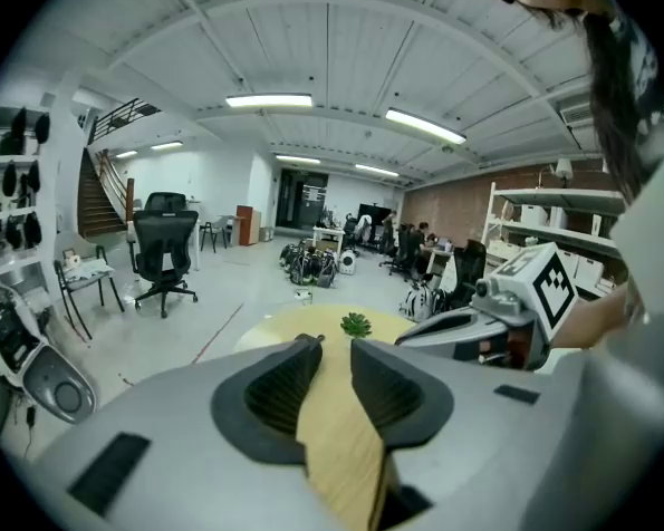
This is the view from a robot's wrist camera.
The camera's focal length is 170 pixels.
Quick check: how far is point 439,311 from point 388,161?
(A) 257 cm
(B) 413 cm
(B)
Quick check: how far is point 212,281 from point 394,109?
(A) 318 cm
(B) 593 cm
(A)
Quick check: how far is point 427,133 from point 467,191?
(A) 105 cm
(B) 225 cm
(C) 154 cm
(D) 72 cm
(C)
